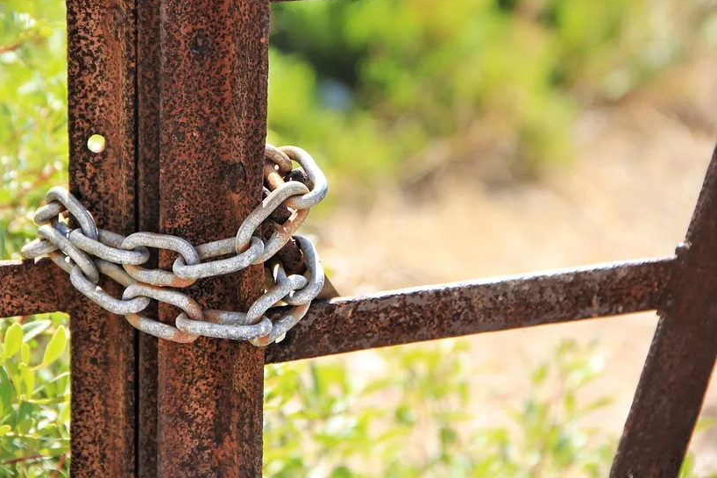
What's your best estimate of how long the horizontal metal bar at pixel (475, 307) is (millimetres)? Format: JSON
Answer:
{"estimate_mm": 221}
